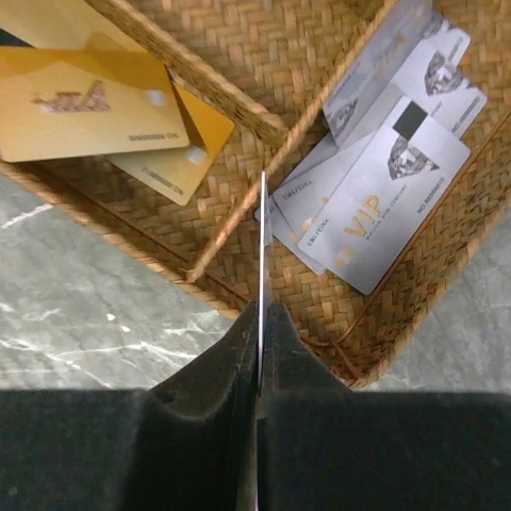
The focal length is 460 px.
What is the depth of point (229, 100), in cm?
21.6
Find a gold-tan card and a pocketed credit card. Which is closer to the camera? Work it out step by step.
Gold-tan card: pixel (77, 101), depth ≈ 21.0 cm
Pocketed credit card: pixel (386, 196), depth ≈ 26.5 cm
Compare the depths: 21.0 < 26.5
Closer: gold-tan card
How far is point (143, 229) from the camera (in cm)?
25.1
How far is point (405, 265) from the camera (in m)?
0.269
